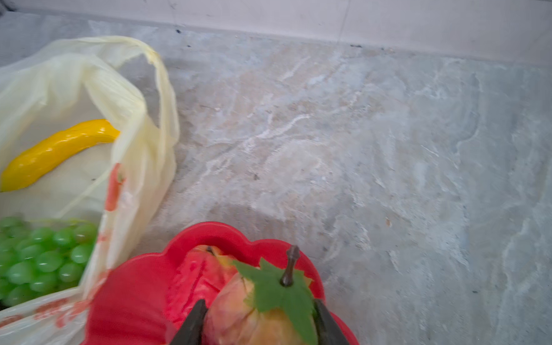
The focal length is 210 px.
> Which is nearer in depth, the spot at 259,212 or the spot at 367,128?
the spot at 259,212
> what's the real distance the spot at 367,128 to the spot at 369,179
approximately 3.2 inches
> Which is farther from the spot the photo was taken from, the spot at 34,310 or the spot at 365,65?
the spot at 365,65
